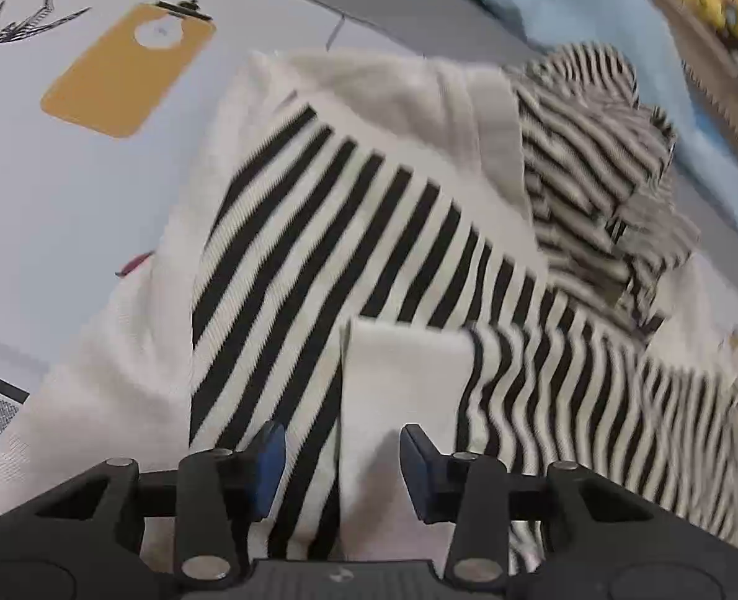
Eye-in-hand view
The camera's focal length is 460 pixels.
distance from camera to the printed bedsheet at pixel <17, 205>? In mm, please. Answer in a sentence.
The camera sees the printed bedsheet at pixel <17, 205> at a depth of 160mm.
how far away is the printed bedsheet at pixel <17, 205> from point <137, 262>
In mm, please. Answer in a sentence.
distance from point <137, 262> to the printed bedsheet at pixel <17, 205> is roughly 68mm
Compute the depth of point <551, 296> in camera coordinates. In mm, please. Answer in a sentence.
Point <551, 296> lies at roughly 255mm from the camera.
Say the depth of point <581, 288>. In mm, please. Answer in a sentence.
Point <581, 288> sits 276mm from the camera.
